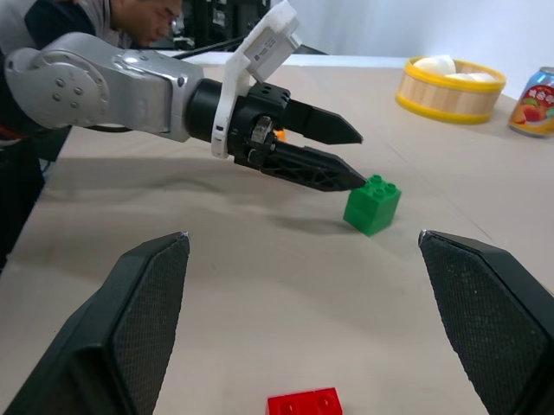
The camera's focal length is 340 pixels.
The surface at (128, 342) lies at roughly 6.2 cm from the camera.
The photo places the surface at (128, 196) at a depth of 30.9 cm.
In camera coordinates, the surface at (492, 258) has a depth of 7.5 cm.
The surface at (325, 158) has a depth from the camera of 25.9 cm.
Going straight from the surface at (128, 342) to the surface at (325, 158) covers 21.7 cm.
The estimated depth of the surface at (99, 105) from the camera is 24.3 cm.
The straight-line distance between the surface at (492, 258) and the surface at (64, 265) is 25.7 cm.
